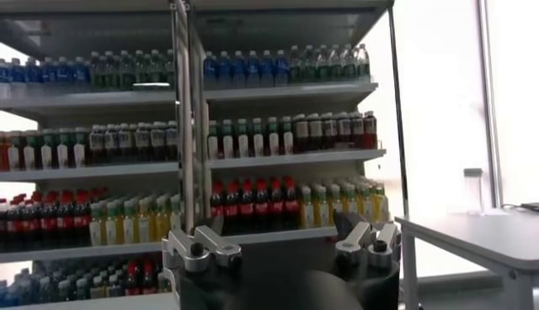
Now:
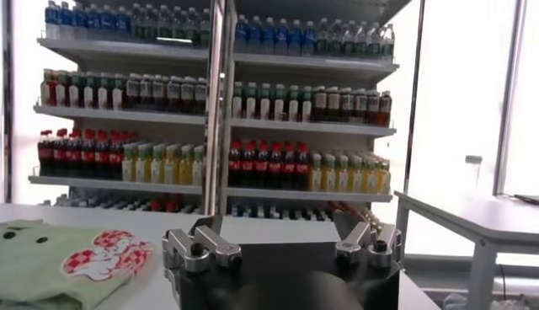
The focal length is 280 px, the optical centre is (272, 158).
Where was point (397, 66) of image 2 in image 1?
[376, 84]
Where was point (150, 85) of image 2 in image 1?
[115, 135]
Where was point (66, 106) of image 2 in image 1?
[20, 170]
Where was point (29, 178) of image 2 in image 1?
out of view
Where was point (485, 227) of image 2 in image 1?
[512, 257]
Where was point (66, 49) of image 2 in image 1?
[20, 107]
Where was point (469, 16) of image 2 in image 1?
[435, 30]
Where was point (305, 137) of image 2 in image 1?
[291, 171]
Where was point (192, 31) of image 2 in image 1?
[157, 74]
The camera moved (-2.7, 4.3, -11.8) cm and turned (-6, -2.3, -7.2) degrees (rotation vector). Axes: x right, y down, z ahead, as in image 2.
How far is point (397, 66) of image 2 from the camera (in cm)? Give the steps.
Match in image 1: (376, 84)
Lens distortion: small
Corrected for the turn = (376, 84) rotated by (6, 2.3, 7.2) degrees = (403, 65)
Shift in x = 403 - 397 = 6 px, too small to triangulate
Depth ≈ 148.1 cm
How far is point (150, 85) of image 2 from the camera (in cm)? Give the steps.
Match in image 1: (115, 135)
Lens distortion: small
Corrected for the turn = (115, 135) rotated by (6, 2.3, 7.2) degrees = (133, 87)
Shift in x = 133 - 150 = -17 px
Pixels from centre = 133 - 272 = -139 px
Depth = (focal length * move right - pixels from centre * move ahead) / shift = (280 * (-2.7) - (-139) * (-11.8)) / (-17) = (-756 - 1640.2) / (-17) = -2396.2 / (-17) = 141.0 cm
